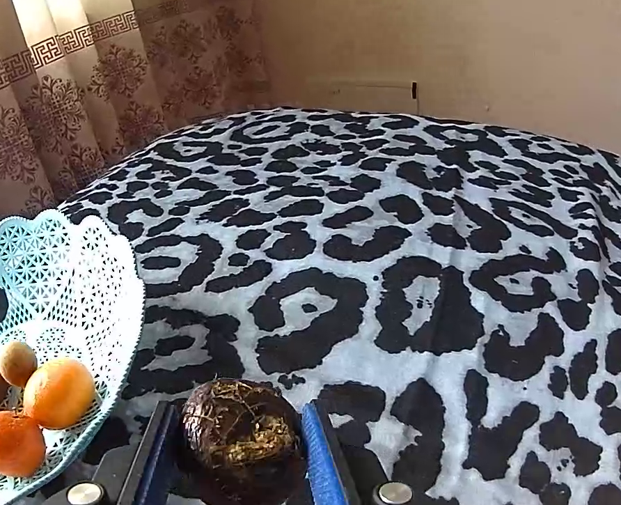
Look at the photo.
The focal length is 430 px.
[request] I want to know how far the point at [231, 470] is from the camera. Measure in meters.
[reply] ~0.10 metres.
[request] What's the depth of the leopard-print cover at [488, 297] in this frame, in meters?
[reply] ~0.24 metres.
